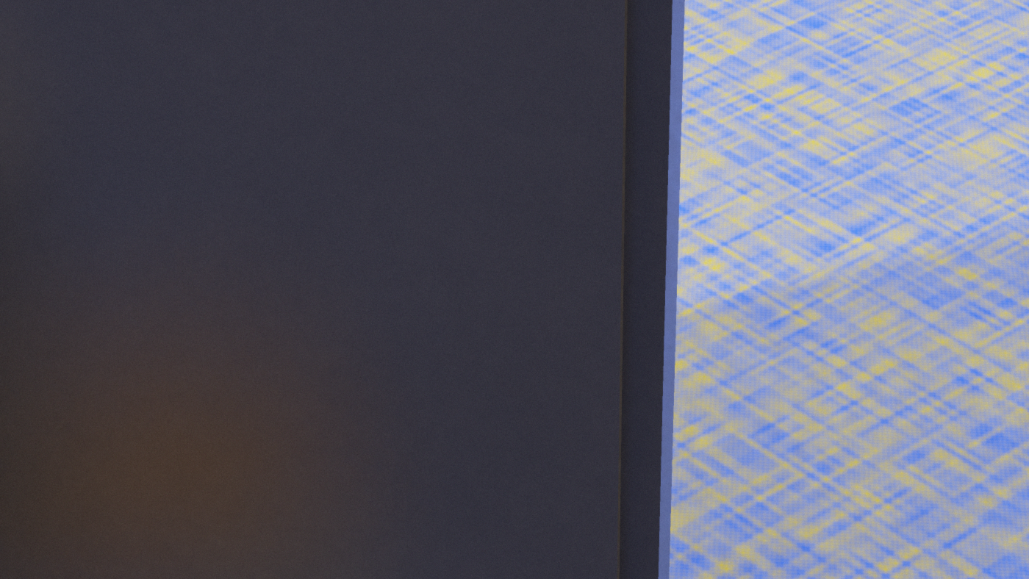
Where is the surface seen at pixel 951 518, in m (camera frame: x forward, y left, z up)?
(1.011, -0.161, -0.085)

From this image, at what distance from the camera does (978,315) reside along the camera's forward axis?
3.673 ft

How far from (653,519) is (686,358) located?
0.584 metres

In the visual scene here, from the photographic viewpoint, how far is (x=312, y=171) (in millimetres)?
459

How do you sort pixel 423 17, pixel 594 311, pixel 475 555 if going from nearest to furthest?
pixel 423 17
pixel 594 311
pixel 475 555

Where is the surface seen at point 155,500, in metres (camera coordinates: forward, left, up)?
(0.501, 0.066, -0.039)

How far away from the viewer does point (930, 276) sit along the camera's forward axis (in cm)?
114.4

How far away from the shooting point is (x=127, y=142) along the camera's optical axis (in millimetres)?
458

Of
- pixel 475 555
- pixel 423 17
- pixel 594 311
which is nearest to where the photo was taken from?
pixel 423 17

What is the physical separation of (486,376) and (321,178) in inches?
1.90

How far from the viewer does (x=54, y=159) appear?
0.461m

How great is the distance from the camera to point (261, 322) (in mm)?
477

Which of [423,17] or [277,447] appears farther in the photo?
[277,447]

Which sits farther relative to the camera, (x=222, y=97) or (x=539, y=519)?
(x=539, y=519)

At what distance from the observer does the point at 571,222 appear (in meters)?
0.461

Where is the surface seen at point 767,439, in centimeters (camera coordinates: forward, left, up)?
(105.2, -9.7, -5.7)

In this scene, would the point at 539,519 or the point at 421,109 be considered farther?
the point at 539,519

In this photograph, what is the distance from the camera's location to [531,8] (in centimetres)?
43.9

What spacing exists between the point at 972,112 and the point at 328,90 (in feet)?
2.763

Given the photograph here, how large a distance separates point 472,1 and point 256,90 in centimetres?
4.0

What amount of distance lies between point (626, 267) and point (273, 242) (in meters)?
0.063

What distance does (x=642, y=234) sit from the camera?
0.479m

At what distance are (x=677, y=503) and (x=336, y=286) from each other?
0.561 m
